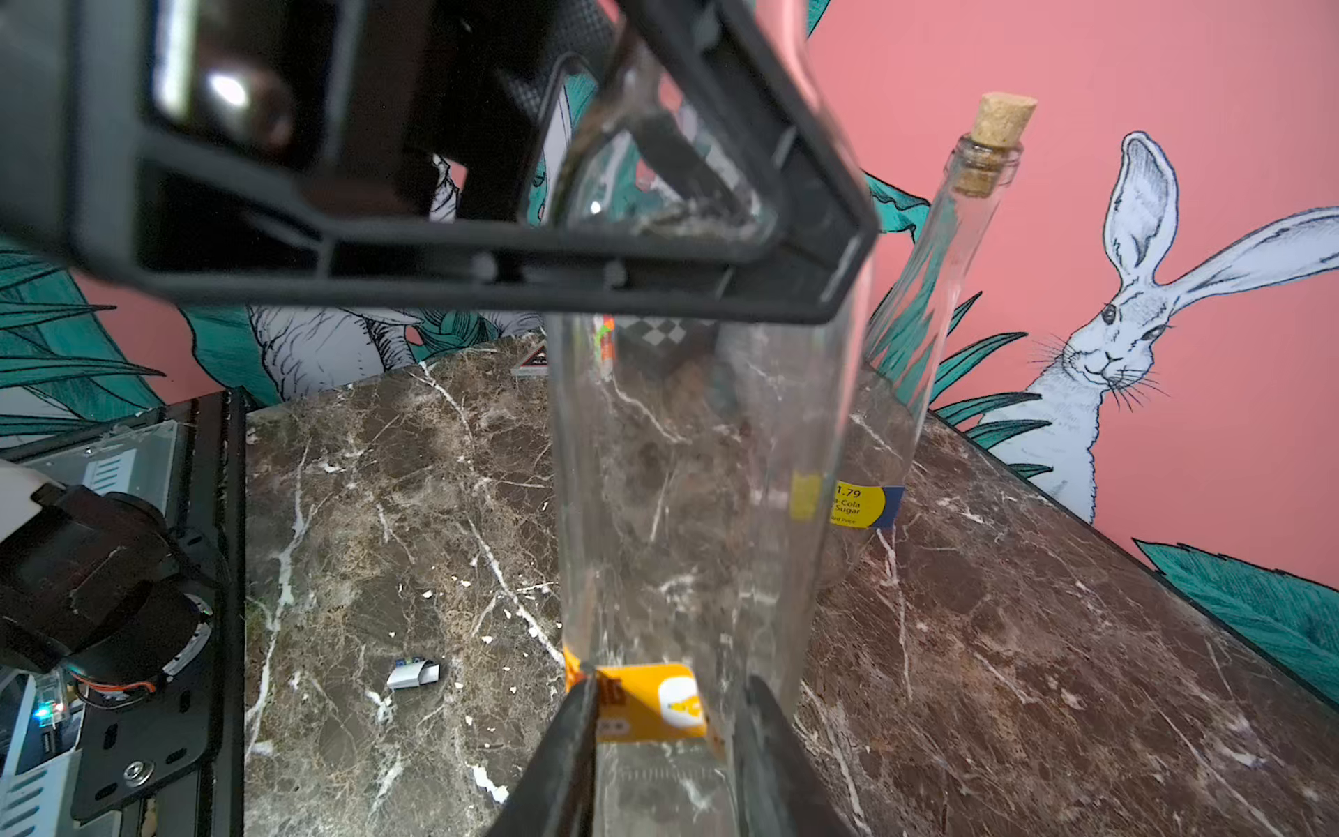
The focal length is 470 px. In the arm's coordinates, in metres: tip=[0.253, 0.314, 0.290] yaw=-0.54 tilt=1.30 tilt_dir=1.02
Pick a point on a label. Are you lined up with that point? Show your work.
Label: pixel (648, 695)
Where the gripper would land, going straight down: (666, 698)
Offset right in the picture ≈ -0.004 m
Offset up in the picture ≈ -0.003 m
Picture right, in the arm's axes = (cos(yaw), sin(yaw)) = (cos(-0.54), sin(-0.54)) = (0.858, -0.514)
Picture up, in the arm's axes = (-sin(yaw), cos(yaw)) = (0.514, 0.858)
Move = offset right · picture right + offset up · picture up = -0.004 · (0.858, -0.514) + (-0.003) · (0.514, 0.858) = (-0.005, -0.001) m
New position = tip + move = (0.253, 0.314) + (-0.005, -0.001) = (0.248, 0.313) m
Length of the move = √((-0.005)² + (-0.001)²) = 0.005 m
Lined up (within 0.02 m)? 0.005 < 0.02, so yes
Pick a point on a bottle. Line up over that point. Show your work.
Bottle: pixel (909, 323)
Where the gripper would land, going straight down: (666, 698)
Offset right in the picture ≈ 0.138 m
Offset up in the picture ≈ 0.199 m
Picture right, in the arm's axes = (cos(yaw), sin(yaw)) = (cos(-0.54), sin(-0.54)) = (0.858, -0.514)
Picture up, in the arm's axes = (-sin(yaw), cos(yaw)) = (0.514, 0.858)
Move = offset right · picture right + offset up · picture up = 0.138 · (0.858, -0.514) + 0.199 · (0.514, 0.858) = (0.221, 0.100) m
New position = tip + move = (0.253, 0.314) + (0.221, 0.100) = (0.474, 0.414) m
Length of the move = √(0.221² + 0.100²) = 0.243 m
Lined up before the move (within 0.02 m)? 0.243 ≥ 0.02, so no
